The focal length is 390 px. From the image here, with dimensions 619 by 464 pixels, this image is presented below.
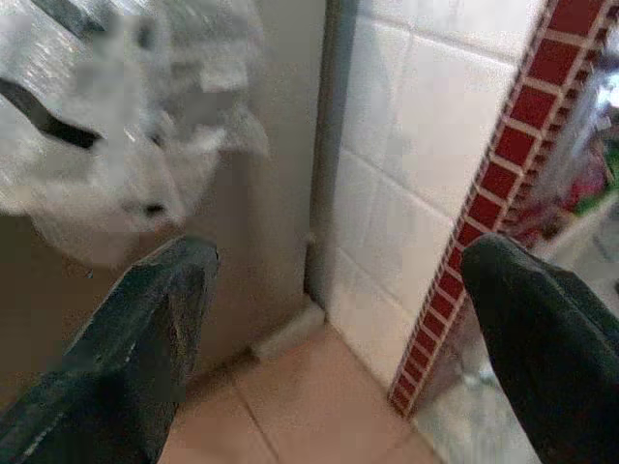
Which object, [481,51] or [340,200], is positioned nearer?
[481,51]

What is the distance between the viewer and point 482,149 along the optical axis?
1.597 ft

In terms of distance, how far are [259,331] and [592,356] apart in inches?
34.15

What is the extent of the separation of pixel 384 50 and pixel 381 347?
55.5 centimetres

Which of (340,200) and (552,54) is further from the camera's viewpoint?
(340,200)

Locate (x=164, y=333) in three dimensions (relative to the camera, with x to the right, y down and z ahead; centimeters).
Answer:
(-2.6, 1.9, 7.0)

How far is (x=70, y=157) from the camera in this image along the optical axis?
339 mm

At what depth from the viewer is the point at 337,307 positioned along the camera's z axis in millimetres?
899

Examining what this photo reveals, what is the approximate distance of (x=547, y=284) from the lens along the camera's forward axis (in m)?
0.072

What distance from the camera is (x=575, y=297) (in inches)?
2.73

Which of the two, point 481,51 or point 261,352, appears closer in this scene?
point 481,51

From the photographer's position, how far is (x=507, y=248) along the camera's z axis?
8.9cm

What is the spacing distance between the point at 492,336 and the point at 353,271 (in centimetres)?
72.2

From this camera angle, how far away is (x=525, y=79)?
418 millimetres

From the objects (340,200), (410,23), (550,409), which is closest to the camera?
(550,409)

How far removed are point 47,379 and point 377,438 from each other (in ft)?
2.835

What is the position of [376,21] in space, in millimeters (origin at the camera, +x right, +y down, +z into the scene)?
(99, -305, 574)

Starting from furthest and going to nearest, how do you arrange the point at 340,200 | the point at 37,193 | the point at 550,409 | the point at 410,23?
the point at 340,200 → the point at 410,23 → the point at 37,193 → the point at 550,409

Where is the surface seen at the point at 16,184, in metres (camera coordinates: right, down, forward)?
(-0.246, -0.038, 0.330)

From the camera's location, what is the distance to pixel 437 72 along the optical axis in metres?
0.513

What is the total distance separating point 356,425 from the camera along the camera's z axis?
0.813m

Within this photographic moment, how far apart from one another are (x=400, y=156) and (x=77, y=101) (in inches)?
17.11

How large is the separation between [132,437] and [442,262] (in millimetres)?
582
